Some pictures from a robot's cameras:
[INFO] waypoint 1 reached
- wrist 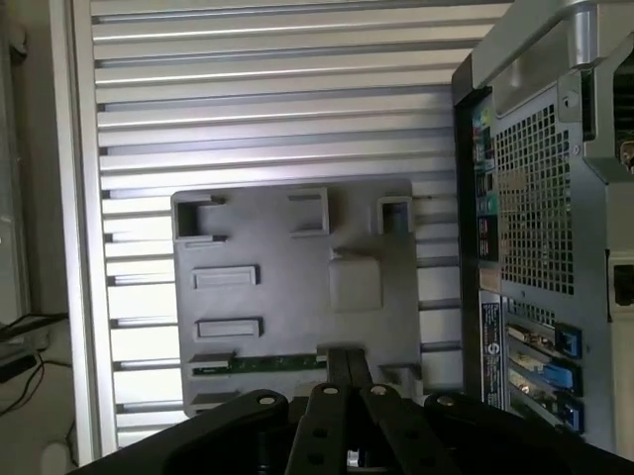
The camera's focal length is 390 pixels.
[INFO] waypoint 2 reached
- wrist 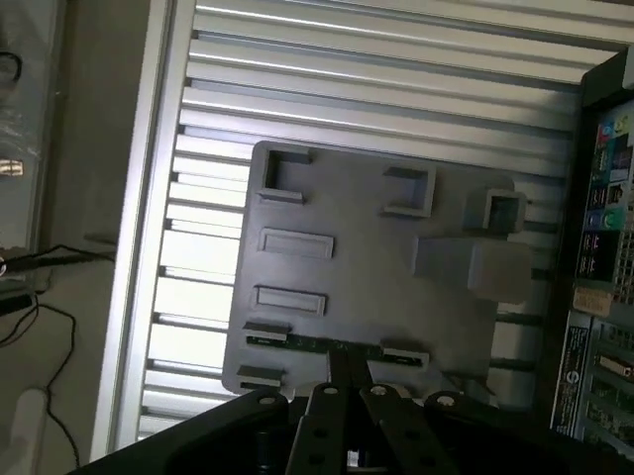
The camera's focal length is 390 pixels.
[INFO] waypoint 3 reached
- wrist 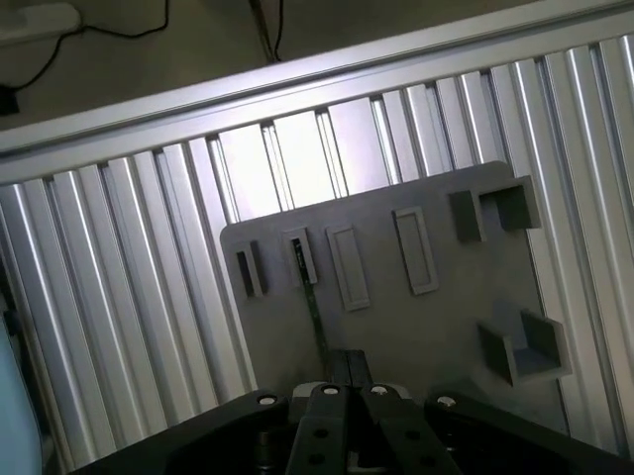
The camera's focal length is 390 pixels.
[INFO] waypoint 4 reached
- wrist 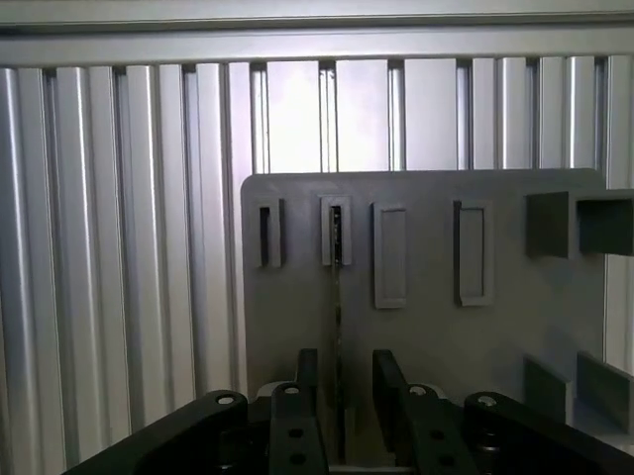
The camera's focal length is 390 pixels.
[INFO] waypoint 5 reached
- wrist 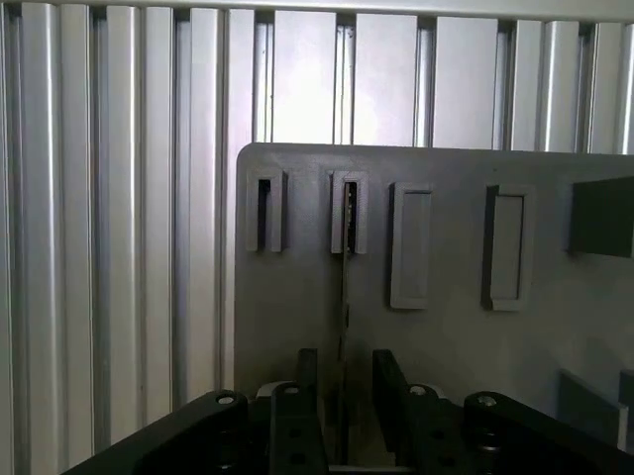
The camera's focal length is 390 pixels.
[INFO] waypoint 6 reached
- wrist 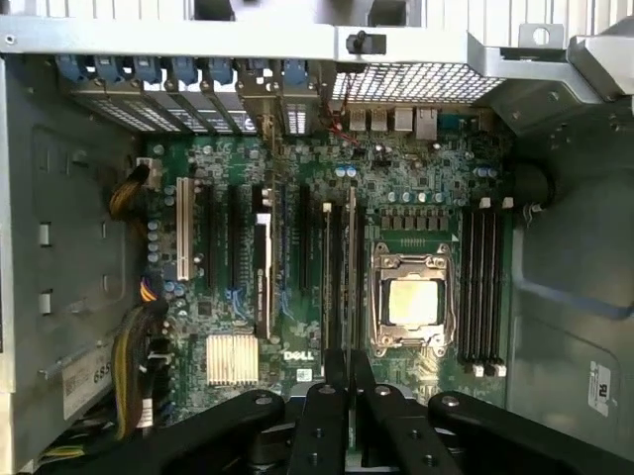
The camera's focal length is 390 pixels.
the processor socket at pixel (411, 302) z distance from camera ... 0.341 metres
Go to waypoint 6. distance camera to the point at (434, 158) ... 0.341 metres
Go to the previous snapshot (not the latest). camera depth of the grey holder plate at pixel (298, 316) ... 0.189 metres
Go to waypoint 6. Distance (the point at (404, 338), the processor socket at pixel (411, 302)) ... 0.034 metres
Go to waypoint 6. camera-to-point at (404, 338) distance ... 0.345 metres
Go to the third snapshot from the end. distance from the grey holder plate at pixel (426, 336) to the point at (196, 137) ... 0.176 metres
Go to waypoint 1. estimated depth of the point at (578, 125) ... 0.203 metres
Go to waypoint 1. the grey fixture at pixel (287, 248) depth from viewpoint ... 0.349 metres
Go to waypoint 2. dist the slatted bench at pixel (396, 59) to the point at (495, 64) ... 0.083 metres
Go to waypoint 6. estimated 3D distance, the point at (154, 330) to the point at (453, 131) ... 0.307 metres
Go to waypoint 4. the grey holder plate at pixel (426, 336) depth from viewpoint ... 0.224 metres
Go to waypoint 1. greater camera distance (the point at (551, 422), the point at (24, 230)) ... the point at (24, 230)
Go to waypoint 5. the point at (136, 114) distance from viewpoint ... 0.188 metres
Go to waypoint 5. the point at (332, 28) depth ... 0.188 metres
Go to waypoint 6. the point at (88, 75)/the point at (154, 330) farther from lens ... the point at (154, 330)
